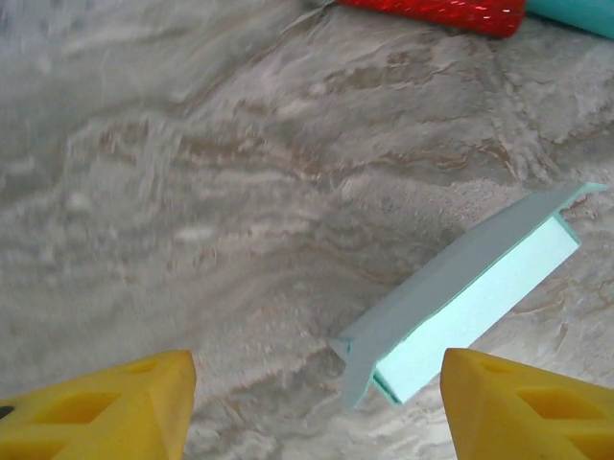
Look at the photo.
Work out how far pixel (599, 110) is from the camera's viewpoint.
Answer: 374 millimeters.
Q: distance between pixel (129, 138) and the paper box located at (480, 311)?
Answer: 335 millimeters.
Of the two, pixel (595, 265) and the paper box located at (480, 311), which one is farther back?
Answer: Pixel (595, 265).
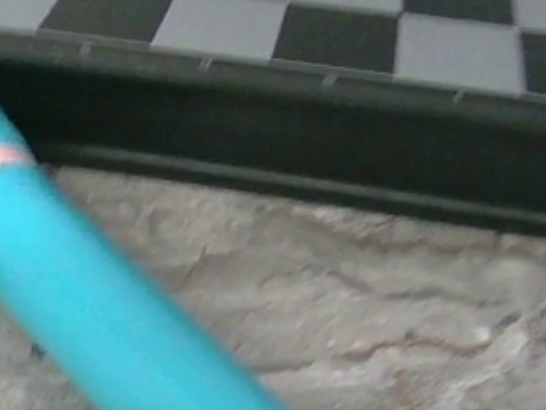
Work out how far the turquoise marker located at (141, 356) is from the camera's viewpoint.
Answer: 175 millimeters.
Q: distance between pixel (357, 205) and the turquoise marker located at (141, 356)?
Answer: 109 millimeters.
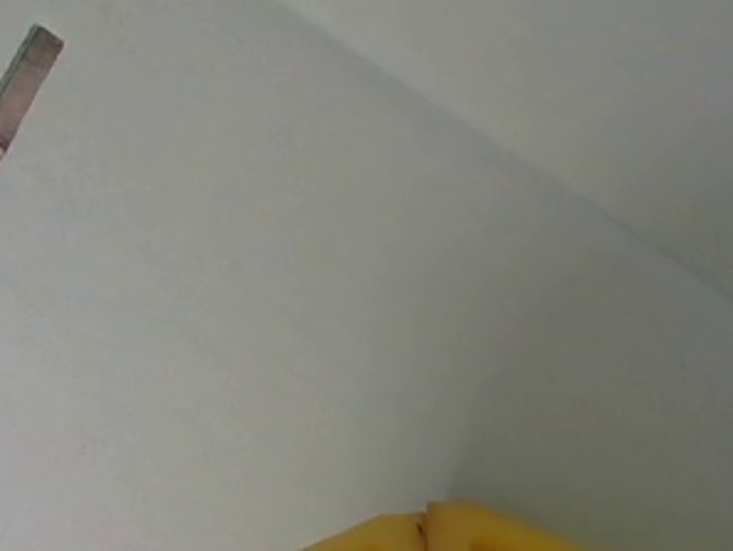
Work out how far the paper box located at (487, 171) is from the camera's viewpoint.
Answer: 97 millimeters.
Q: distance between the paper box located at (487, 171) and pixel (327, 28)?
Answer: 23 millimeters.
